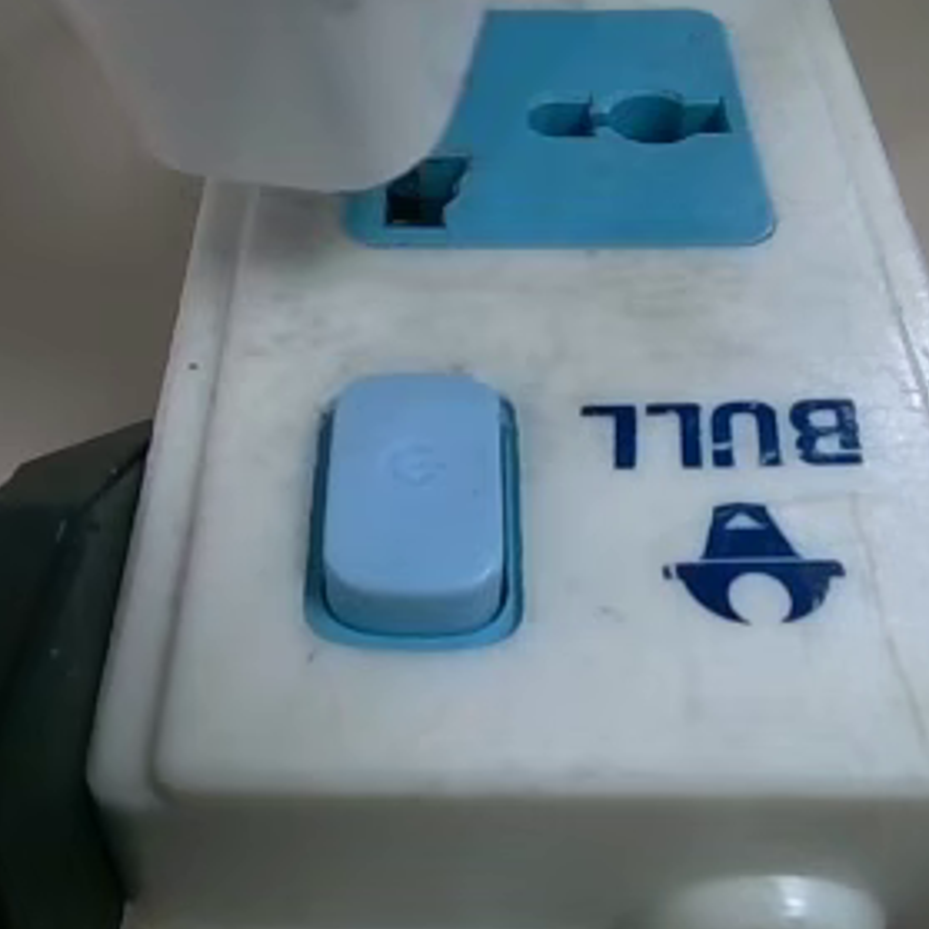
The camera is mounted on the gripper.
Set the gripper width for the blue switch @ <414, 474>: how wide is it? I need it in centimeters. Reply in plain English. Roughly 1.2 cm.
